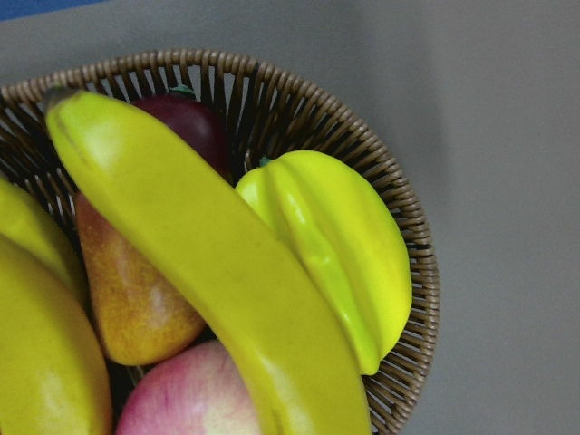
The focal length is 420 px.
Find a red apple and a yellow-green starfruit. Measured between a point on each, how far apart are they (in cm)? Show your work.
Red apple: at (196, 395), depth ≈ 16.4 cm
Yellow-green starfruit: at (335, 236), depth ≈ 16.3 cm
Gap in the image plane ≈ 8.3 cm
Depth gap = 16.4 - 16.3 = 0.1 cm
Straight-line distance = sqrt(gap in the image plane^2 + depth gap^2) = sqrt(8.3^2 + 0.1^2) = 8.3 cm
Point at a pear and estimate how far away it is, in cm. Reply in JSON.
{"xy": [126, 298], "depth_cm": 16.6}
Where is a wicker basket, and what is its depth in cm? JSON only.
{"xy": [271, 99], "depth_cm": 18.7}
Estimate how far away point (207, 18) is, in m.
0.213
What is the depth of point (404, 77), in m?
0.224
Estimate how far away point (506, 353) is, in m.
0.255
